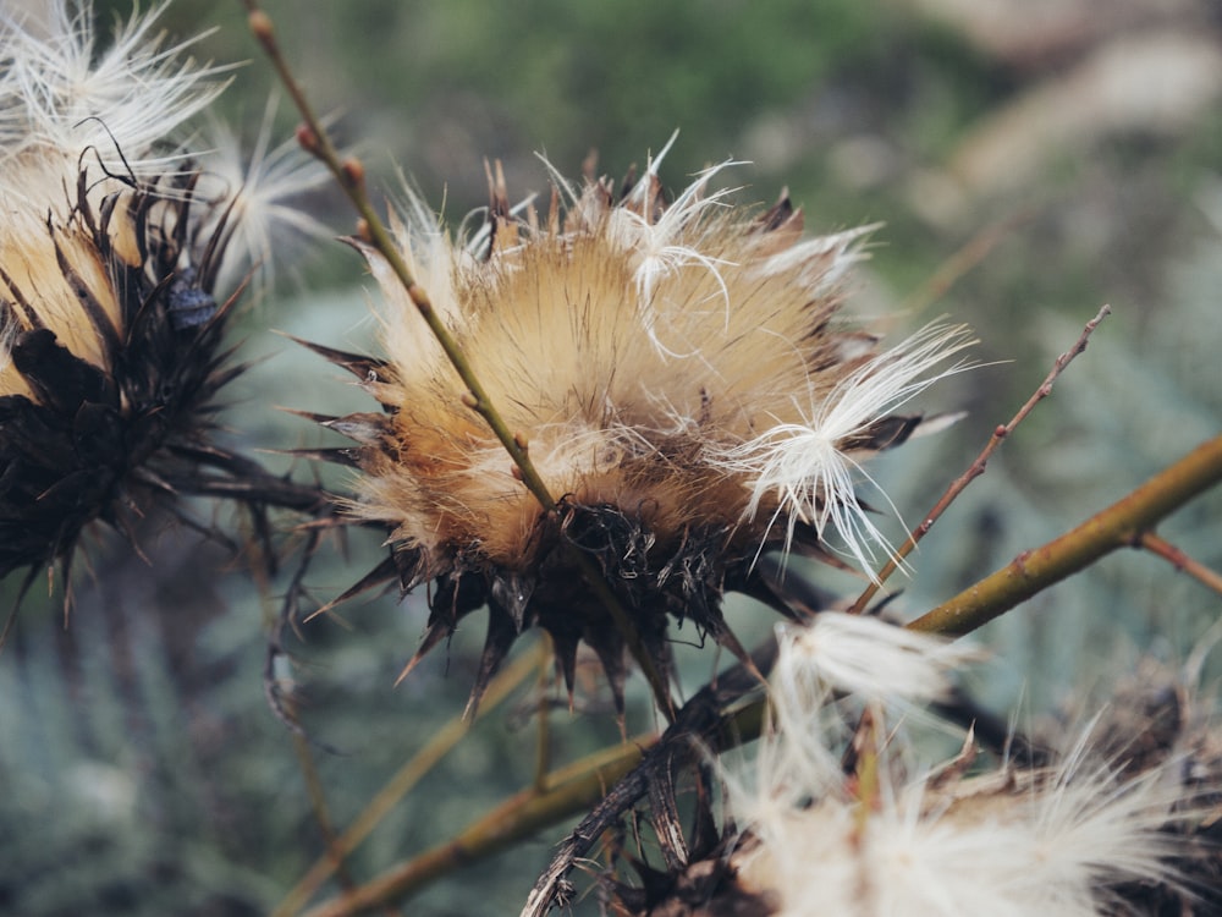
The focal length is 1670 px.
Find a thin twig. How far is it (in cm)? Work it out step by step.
Location: (979, 462)
Edges: (852, 611), (1108, 306)
Size in pixels = √((1108 − 852)² + (611 − 306)²) = 398 px
Actual size ≈ 3.6 cm
Distance = focal length × actual size ÷ size in pixels = 1670 × 3.6 ÷ 398 = 15.1 cm
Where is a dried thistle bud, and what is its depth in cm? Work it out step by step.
Location: (626, 412)
Edges: (357, 486), (958, 329)
Size in pixels = √((958 − 357)² + (486 − 329)²) = 621 px
Actual size ≈ 6.1 cm
Distance = focal length × actual size ÷ size in pixels = 1670 × 6.1 ÷ 621 = 16.4 cm
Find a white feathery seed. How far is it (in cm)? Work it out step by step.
Location: (821, 437)
Edges: (753, 517), (948, 327)
Size in pixels = √((948 − 753)² + (517 − 327)²) = 272 px
Actual size ≈ 2.6 cm
Distance = focal length × actual size ÷ size in pixels = 1670 × 2.6 ÷ 272 = 16.0 cm
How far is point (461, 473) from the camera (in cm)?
16.0
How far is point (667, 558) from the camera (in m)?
0.16
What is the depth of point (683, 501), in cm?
16.0
